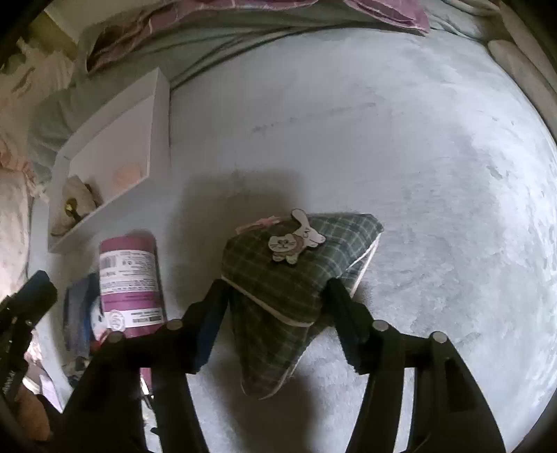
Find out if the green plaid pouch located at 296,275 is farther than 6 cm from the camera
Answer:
yes
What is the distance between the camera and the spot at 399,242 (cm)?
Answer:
13.4 cm
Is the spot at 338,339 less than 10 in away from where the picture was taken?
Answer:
yes
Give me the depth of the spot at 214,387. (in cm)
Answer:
13.5 cm
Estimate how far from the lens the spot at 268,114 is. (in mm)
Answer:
188 mm
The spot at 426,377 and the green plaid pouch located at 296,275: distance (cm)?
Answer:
7.7 cm
